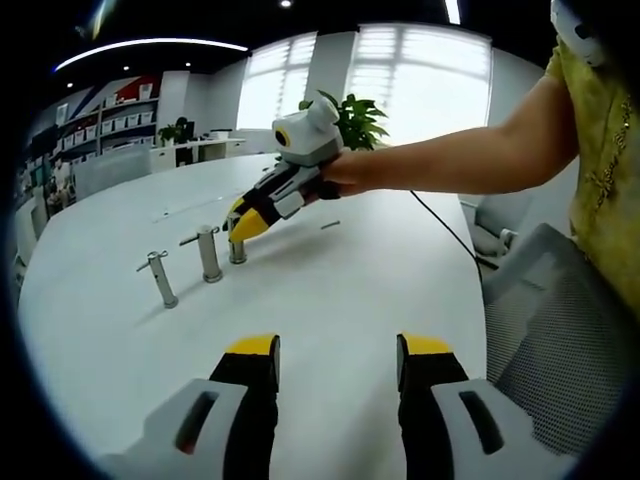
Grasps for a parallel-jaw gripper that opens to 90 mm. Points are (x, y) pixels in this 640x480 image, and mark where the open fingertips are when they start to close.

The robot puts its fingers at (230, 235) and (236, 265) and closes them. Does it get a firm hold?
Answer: No

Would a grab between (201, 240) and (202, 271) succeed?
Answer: Yes

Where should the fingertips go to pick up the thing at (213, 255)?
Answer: [[186, 251], [225, 260]]

